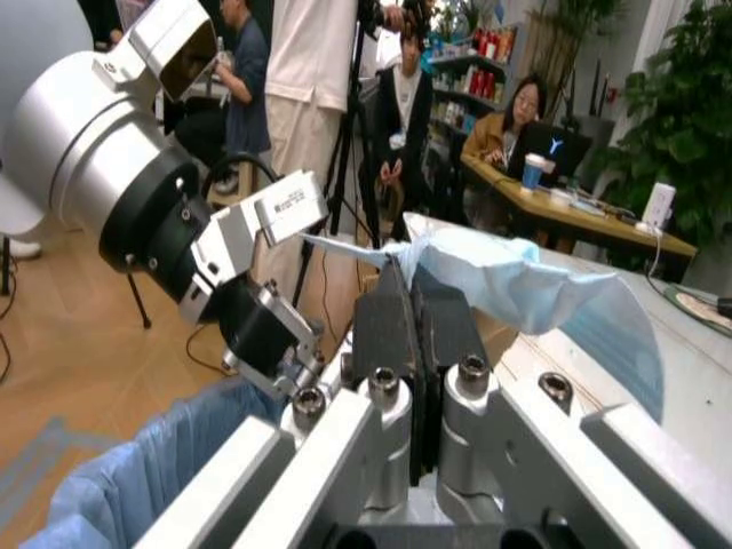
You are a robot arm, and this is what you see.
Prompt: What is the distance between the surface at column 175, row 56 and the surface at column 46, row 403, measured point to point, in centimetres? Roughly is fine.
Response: 147

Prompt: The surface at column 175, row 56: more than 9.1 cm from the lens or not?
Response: yes

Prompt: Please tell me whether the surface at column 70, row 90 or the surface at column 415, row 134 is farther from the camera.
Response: surface at column 415, row 134

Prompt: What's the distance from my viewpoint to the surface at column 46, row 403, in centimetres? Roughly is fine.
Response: 123

